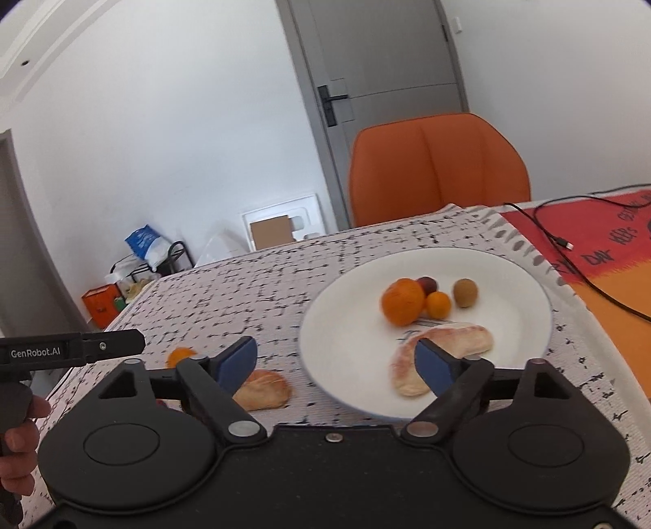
the spot at pixel (81, 304) camera range = 201.3 cm
depth excess of the spot at pixel (143, 109) over the spot at pixel (104, 362) = 112.0 cm
depth at the spot at pixel (304, 331) = 24.6 cm
farthest of the spot at pixel (301, 256) and the spot at pixel (161, 342) = The spot at pixel (301, 256)
depth at the spot at pixel (367, 317) = 28.6 cm
the spot at pixel (367, 317) ↔ the spot at pixel (304, 331) distance = 6.9 cm
